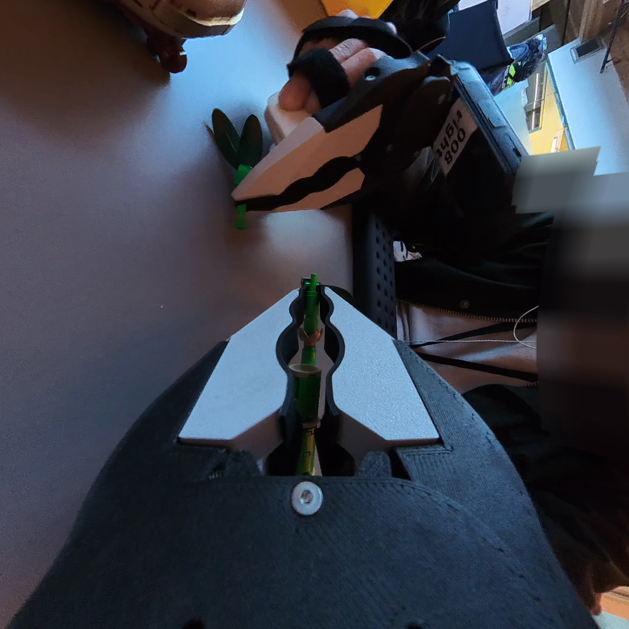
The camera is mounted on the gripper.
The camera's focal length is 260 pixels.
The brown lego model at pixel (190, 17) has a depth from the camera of 11.5cm.
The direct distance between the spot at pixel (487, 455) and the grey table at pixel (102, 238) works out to 15.8cm.
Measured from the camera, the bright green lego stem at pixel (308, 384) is 12.3cm away.
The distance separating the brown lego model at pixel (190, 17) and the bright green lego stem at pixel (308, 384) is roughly 17.0cm.
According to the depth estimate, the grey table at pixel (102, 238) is 11.5cm from the camera.
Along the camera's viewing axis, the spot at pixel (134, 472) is 5.8cm out.
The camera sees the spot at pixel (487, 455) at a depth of 6.0cm.
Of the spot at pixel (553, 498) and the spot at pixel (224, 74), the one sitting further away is the spot at pixel (553, 498).
